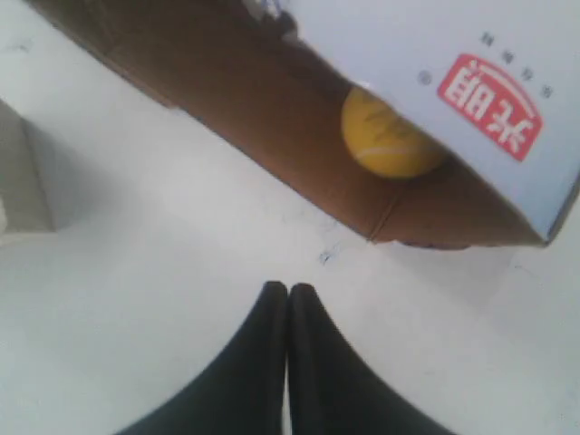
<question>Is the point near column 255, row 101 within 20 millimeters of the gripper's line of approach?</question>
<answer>no</answer>
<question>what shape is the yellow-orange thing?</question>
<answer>it looks rounded, like a ball.</answer>
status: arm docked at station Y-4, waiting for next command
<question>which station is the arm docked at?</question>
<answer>station Y-4</answer>
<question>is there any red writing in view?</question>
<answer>yes, there is</answer>
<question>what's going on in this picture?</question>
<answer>a dark gripper points at a pale surface, with a brown and white cardboard-looking box at the top that has a yellow-orange object tucked inside it.</answer>
